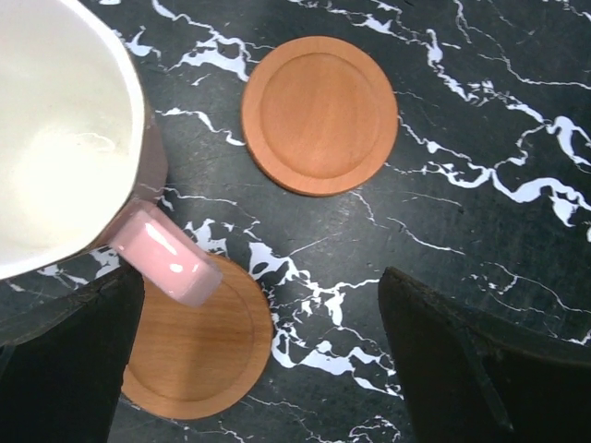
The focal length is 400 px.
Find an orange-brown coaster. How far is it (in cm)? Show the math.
Location: (200, 350)
Endpoints: (183, 419), (222, 256)
Size in the image = √((222 - 183)² + (419 - 256)²) = 168 px
Real size ≈ 8.9 cm
Distance = focal length × real size / size in the image = 400 × 8.9 / 168 = 21.2 cm
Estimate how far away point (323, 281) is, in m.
0.23
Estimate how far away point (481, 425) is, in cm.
7.9
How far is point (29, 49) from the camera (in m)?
0.12
